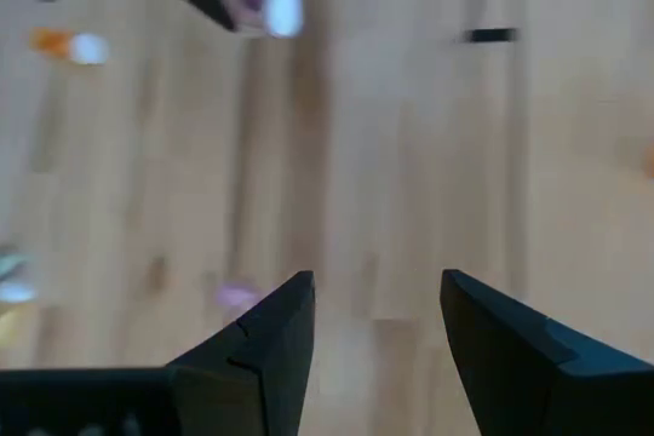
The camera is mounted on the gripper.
required lateral move for the white cap at (90, 50): left
Aim at the white cap at (90, 50) image vertical direction: up
